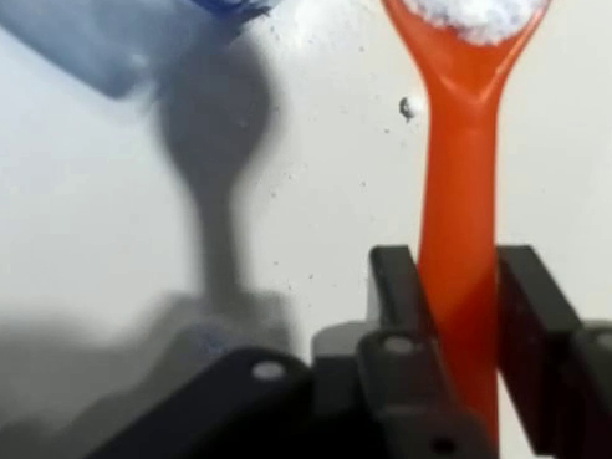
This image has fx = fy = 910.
The orange spoon near (460,161) lies at roughly 159 millimetres from the camera.
Measured from the camera, the spot at (102,227) is 263 millimetres away.
From the camera's viewpoint, the farther of the spot at (207,426) and the spot at (46,236) is the spot at (46,236).
